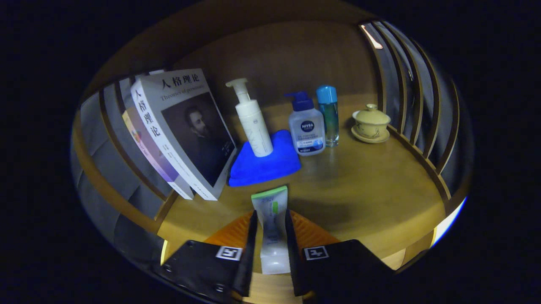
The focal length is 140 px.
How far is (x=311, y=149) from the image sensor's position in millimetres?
250

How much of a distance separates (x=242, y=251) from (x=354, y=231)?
13.4cm

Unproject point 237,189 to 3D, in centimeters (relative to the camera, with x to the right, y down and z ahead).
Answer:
(-6.7, 6.6, 23.8)

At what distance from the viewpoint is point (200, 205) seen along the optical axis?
0.727 ft

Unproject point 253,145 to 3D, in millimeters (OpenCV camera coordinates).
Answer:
(-41, -26, 267)

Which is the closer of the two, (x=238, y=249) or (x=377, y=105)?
(x=238, y=249)

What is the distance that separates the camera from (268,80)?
0.881 feet

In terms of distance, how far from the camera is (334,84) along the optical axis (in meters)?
0.255

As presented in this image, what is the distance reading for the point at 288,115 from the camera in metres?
0.323

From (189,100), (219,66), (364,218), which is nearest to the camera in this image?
(364,218)

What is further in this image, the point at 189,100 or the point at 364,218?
the point at 189,100

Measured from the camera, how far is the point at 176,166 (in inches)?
6.95

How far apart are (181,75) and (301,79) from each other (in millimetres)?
250

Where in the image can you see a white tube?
(271, 224)

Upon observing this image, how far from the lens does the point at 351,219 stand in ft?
0.446

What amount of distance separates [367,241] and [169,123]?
12.07 inches

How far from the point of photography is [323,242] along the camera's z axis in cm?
7.5

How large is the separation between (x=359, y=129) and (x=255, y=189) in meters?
0.244
